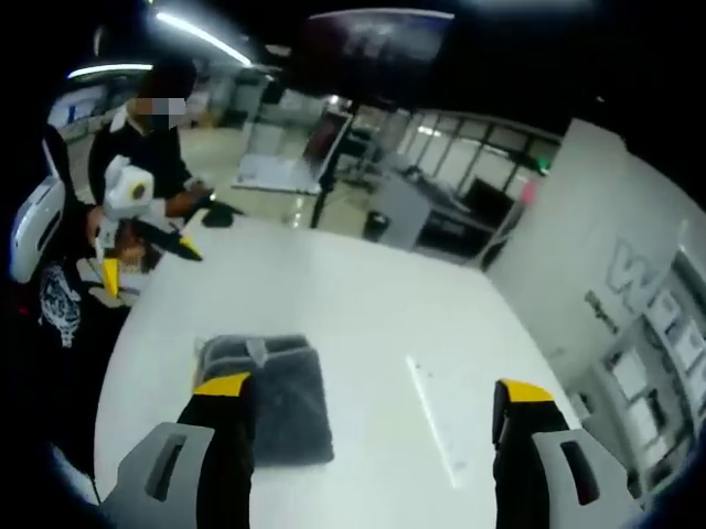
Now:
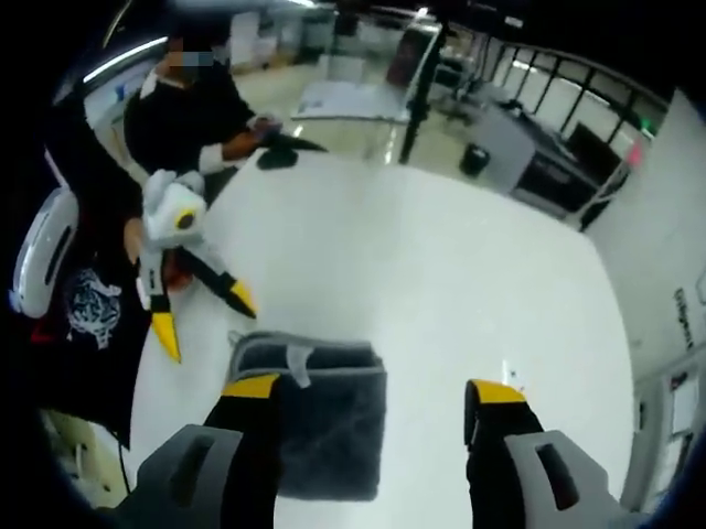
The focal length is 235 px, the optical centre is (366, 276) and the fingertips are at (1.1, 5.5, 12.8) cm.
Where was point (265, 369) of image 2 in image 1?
[231, 359]
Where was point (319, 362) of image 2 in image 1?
[270, 348]
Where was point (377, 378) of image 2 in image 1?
[313, 354]
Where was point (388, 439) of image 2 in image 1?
[329, 402]
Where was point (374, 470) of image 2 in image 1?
[325, 429]
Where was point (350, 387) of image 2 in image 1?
[295, 362]
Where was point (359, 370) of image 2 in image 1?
[300, 349]
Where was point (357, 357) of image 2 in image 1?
[296, 343]
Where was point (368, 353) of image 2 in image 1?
[304, 340]
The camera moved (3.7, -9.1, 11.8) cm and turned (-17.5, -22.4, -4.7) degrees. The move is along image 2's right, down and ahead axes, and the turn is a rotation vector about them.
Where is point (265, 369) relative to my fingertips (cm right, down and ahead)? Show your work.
Same point in image 1: (231, 359)
Lens distortion: noticeable, but triangulation still works here
With the camera's turn undone = (231, 359) rotated by (17.5, 22.4, 4.7) degrees = (337, 272)
Disparity in y = 272 - 369 = -97 px
Pixels from centre = 272 - 276 = -4 px
Depth = (focal length * move down - pixels from centre * move ahead) / disparity = (235 * (-9.1) - (-4) * 11.8) / (-97) = (-2138.5 - (-47.2)) / (-97) = -2091.3 / (-97) = 21.6 cm
Right of the camera ≈ -10.6 cm
Down from the camera ≈ 9.8 cm
Offset = (right, down, depth) - fingertips = (-10.6, 9.8, 21.6) - (1.1, 5.5, 12.8) = (-11.7, 4.3, 8.8) cm
Between the fingers? no
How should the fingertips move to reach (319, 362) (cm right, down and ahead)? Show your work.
Same point in image 1: (270, 348)
Lens distortion: small
With the camera's turn undone = (270, 348) rotated by (17.5, 22.4, 4.7) degrees = (367, 267)
Disparity in y = 267 - 362 = -95 px
Pixels from centre = 267 - 276 = -9 px
Depth = (focal length * move down - pixels from centre * move ahead) / disparity = (235 * (-9.1) - (-9) * 11.8) / (-95) = (-2138.5 - (-106.2)) / (-95) = -2032.3 / (-95) = 21.4 cm
Right of the camera ≈ -4.6 cm
Down from the camera ≈ 8.4 cm
Offset = (right, down, depth) - fingertips = (-4.6, 8.4, 21.4) - (1.1, 5.5, 12.8) = (-5.7, 2.9, 8.6) cm
Between the fingers? no
